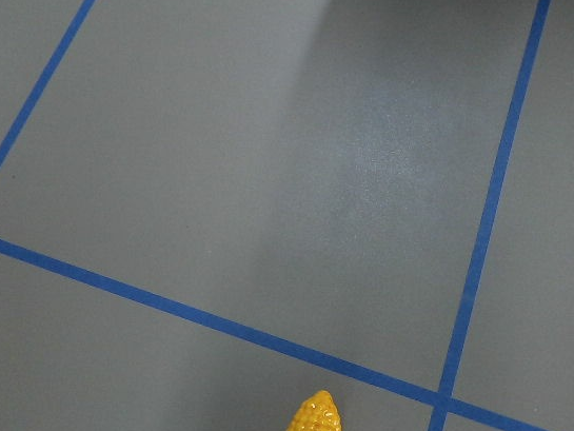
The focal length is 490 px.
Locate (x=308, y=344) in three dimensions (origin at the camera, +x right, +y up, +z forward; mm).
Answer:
(16, -96, 362)

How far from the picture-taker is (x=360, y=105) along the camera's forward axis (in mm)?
417

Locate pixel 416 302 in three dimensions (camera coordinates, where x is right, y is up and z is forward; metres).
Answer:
(0.099, -0.067, 0.368)

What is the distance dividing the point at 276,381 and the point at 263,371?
0.039 feet

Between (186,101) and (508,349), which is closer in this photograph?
(508,349)

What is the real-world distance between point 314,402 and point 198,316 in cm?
10.9

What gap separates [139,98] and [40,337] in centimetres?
21.1

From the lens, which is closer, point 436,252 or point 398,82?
point 436,252

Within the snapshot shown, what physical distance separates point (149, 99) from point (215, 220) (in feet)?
0.414

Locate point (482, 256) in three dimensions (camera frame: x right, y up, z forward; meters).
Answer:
(0.153, -0.032, 0.376)

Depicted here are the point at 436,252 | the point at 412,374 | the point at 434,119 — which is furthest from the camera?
the point at 434,119

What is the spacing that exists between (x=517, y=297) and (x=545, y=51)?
22.3 cm

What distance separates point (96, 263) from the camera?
1.264ft

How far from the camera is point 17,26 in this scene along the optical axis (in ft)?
1.482

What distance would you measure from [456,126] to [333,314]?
18.9 cm

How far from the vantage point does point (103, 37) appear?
0.445 meters

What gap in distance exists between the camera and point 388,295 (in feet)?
1.215

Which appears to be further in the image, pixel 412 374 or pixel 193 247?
pixel 193 247

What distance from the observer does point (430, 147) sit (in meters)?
0.404

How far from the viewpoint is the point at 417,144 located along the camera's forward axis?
40.5cm

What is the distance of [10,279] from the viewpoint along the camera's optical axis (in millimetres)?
384

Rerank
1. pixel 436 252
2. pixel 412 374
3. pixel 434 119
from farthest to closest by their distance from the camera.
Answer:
1. pixel 434 119
2. pixel 436 252
3. pixel 412 374

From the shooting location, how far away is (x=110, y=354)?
0.365 m
